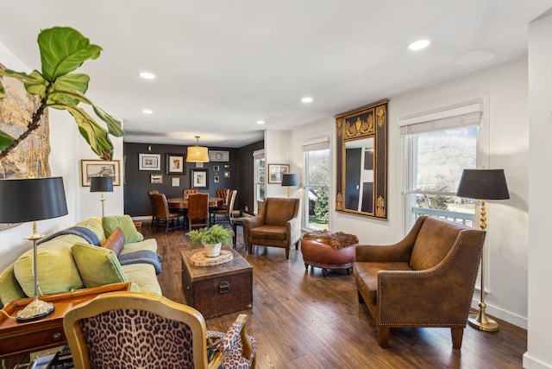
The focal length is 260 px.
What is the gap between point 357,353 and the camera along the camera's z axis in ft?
6.35

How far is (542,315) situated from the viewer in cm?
174

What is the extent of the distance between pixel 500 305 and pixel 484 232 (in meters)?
1.15

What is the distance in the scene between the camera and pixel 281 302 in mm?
2730

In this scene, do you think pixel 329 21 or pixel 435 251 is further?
pixel 435 251

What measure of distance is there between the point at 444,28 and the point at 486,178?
122 centimetres

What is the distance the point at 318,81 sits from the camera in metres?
2.94

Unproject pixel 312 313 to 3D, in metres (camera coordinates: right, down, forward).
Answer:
(0.36, 1.25, 2.50)

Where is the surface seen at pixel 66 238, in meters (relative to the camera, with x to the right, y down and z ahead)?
(-1.73, 0.44, 2.13)

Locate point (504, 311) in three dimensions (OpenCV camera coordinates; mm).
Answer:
(2124, 1180, 2404)

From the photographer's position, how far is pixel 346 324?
2309 mm

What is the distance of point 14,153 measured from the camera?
2.08 m

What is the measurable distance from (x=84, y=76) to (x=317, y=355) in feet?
7.40

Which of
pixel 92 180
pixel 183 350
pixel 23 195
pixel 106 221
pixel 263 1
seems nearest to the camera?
pixel 183 350

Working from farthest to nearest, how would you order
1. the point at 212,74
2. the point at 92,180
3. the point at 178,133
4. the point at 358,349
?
the point at 178,133, the point at 92,180, the point at 212,74, the point at 358,349

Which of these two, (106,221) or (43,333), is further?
(106,221)

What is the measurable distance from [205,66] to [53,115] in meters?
2.03

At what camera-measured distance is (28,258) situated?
5.07ft

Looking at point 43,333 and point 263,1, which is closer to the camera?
point 43,333

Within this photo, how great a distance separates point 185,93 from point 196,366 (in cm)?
313

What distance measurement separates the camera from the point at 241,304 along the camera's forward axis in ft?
8.39

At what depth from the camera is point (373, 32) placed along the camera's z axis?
75.0 inches

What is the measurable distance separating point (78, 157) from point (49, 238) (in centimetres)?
267
